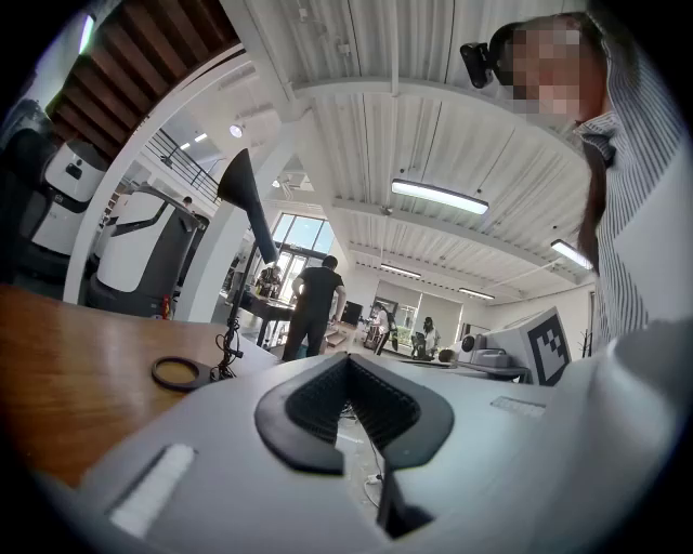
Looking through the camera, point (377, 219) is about 312.7 cm away.
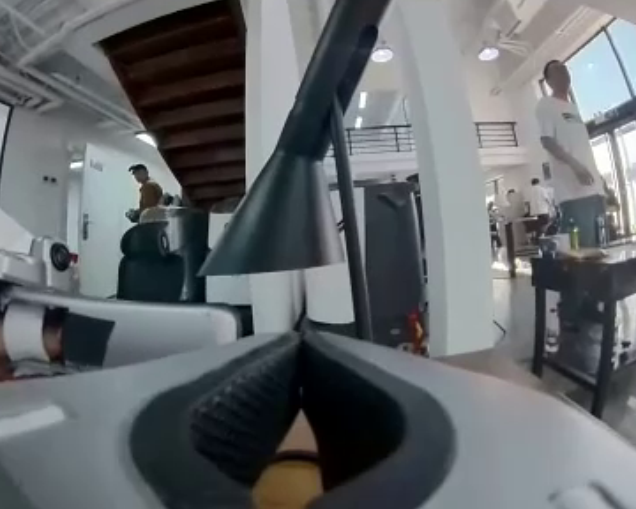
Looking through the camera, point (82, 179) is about 255.8 cm away.
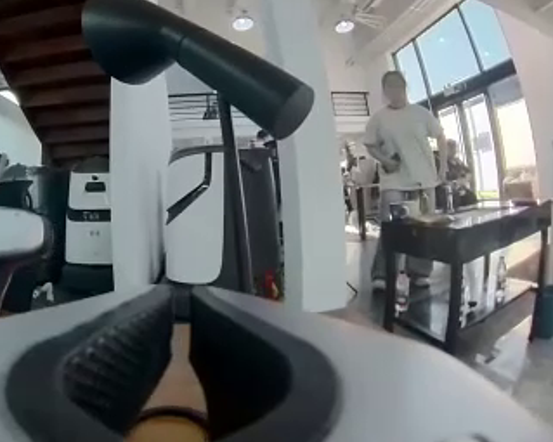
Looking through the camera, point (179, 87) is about 620.1 cm away.
